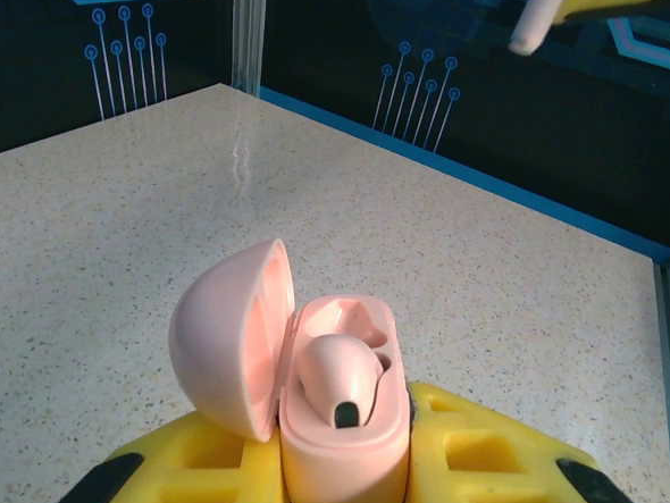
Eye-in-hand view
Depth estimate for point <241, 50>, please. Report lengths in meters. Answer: Estimated at 0.751m.
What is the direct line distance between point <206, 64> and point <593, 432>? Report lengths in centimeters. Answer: Just about 71.1cm.
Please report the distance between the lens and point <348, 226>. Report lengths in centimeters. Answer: Looks like 49.6cm.
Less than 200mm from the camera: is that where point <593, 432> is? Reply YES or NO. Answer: NO
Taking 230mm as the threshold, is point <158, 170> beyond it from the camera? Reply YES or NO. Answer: YES
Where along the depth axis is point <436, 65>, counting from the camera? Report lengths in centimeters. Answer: Point <436, 65> sits about 63.7cm away.
